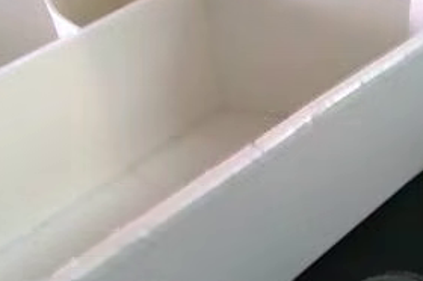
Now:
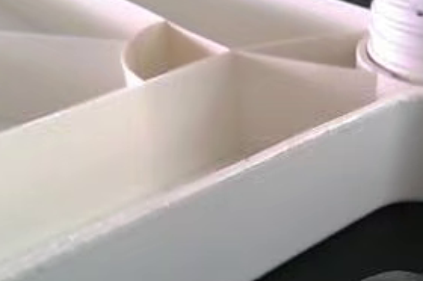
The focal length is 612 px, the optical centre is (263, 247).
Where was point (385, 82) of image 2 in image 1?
out of view
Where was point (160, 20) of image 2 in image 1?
out of view
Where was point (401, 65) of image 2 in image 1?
out of view
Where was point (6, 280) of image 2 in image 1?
out of view
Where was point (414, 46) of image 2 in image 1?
out of view
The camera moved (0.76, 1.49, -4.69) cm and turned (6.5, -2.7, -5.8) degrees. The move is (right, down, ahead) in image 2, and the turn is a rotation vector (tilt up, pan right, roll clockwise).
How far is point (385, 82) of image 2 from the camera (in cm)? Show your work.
Same point in image 1: out of view, so can't triangulate
Estimated depth ≈ 17.1 cm
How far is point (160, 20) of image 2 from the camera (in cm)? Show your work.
Same point in image 1: out of view, so can't triangulate
Estimated depth ≈ 20.6 cm
